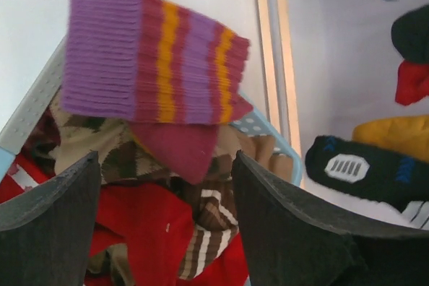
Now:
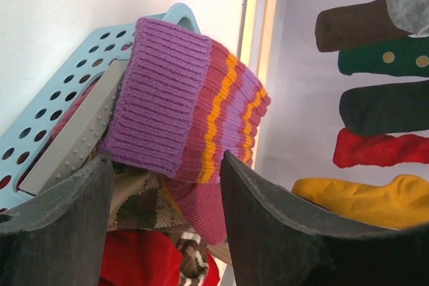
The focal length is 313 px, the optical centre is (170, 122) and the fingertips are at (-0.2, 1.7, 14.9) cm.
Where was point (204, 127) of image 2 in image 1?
[153, 70]
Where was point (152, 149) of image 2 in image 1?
[104, 97]
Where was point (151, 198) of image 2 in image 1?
[130, 150]
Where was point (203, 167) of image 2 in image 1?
[160, 106]
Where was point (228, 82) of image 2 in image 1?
[170, 27]
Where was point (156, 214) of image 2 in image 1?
[136, 163]
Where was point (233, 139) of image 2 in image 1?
[200, 80]
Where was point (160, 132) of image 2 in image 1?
[107, 80]
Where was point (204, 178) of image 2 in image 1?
[164, 116]
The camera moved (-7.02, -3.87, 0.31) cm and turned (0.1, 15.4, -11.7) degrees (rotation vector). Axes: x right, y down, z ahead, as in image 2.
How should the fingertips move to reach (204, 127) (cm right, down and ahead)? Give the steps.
In image 1: (153, 70)
Lens distortion: small
With the camera's turn undone = (153, 70) rotated by (-0.1, -15.4, 11.7) degrees = (78, 57)
Disparity in x = 78 - 204 = -126 px
Pixels from centre = 78 - 170 = -92 px
Depth = (focal length · move right - pixels from centre · move ahead) / disparity = (313 · (-7.02) - (-92) · 0.31) / (-126) = (-2197.26 - (-28.52)) / (-126) = -2168.74 / (-126) = 17.2 cm
Right of the camera = (x - centre x) · depth / focal length = (204 - 170) · 17.2 / 313 = 1.9 cm
Down from the camera = (y - centre y) · depth / focal length = (127 - 122) · 17.2 / 313 = 0.3 cm
From the fingertips = (right, down, depth) - fingertips = (1.9, 0.3, 17.2) - (-0.2, 1.7, 14.9) = (2.1, -1.4, 2.3) cm
Between the fingers? no
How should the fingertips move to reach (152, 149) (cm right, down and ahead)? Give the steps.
In image 1: (104, 97)
Lens distortion: small
With the camera's turn undone = (104, 97) rotated by (-0.1, -15.4, 11.7) degrees = (16, 72)
Disparity in x = 16 - 152 = -136 px
Pixels from centre = 16 - 170 = -154 px
Depth = (focal length · move right - pixels from centre · move ahead) / disparity = (313 · (-7.02) - (-154) · 0.31) / (-136) = (-2197.26 - (-47.74)) / (-136) = -2149.52 / (-136) = 15.8 cm
Right of the camera = (x - centre x) · depth / focal length = (152 - 170) · 15.8 / 313 = -0.9 cm
Down from the camera = (y - centre y) · depth / focal length = (149 - 122) · 15.8 / 313 = 1.4 cm
From the fingertips = (right, down, depth) - fingertips = (-0.9, 1.4, 15.8) - (-0.2, 1.7, 14.9) = (-0.7, -0.3, 0.9) cm
Between the fingers? maybe
